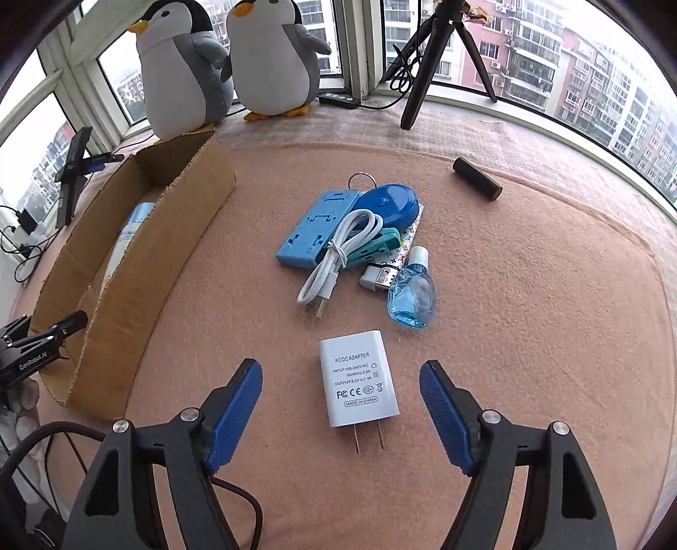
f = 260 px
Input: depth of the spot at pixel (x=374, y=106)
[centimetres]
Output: 29.8 centimetres.
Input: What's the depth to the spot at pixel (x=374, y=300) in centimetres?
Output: 16.7 centimetres.
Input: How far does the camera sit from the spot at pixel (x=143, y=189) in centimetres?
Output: 25.1 centimetres.
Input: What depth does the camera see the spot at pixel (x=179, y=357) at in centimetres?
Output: 16.1 centimetres.
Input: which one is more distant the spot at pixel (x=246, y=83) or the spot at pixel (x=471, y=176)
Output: The spot at pixel (x=246, y=83).
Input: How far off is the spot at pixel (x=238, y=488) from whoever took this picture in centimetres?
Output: 11.8 centimetres.
